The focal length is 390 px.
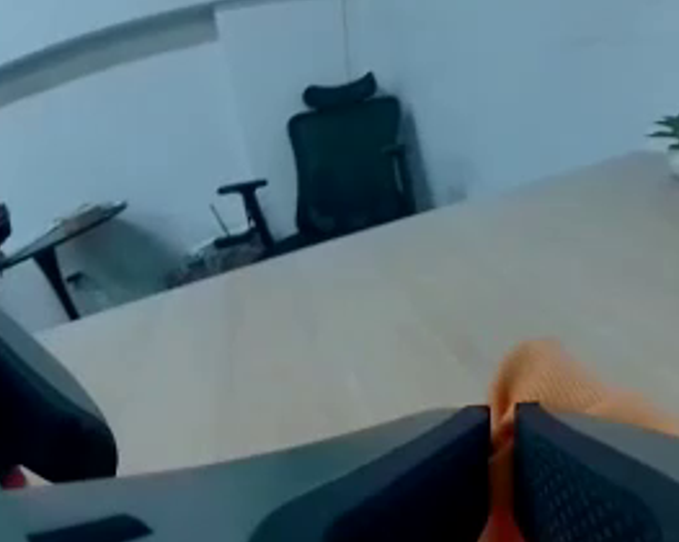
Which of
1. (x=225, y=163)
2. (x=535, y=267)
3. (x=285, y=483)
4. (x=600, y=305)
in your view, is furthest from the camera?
(x=225, y=163)

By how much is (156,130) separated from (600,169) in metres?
1.892

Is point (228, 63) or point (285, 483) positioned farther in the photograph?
point (228, 63)

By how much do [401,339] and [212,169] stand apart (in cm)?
184.8

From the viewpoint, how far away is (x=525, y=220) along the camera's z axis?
39.4 centimetres

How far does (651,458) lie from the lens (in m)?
0.061

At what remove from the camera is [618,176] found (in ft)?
1.426

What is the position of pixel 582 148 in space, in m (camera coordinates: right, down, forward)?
(0.490, -0.255, 0.673)

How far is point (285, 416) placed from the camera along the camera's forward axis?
0.242 meters

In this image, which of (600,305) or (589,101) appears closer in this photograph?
(600,305)

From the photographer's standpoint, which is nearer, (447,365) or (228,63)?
(447,365)

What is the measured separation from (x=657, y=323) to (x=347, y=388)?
0.661 feet

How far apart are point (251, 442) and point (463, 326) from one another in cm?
15.1

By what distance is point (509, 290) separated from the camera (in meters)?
0.284

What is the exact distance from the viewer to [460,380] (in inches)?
8.62

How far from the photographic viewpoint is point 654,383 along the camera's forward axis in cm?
15.7

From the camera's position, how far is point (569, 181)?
46.5 centimetres

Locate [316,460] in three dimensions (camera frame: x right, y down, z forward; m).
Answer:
(-0.006, 0.038, 0.080)

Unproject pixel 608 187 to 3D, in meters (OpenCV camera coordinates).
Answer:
(0.337, -0.105, 0.410)

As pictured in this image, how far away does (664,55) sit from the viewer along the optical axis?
39.9 centimetres

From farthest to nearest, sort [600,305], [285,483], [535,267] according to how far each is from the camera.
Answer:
1. [535,267]
2. [600,305]
3. [285,483]

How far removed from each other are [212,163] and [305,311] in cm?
174.6

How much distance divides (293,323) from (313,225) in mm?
1400
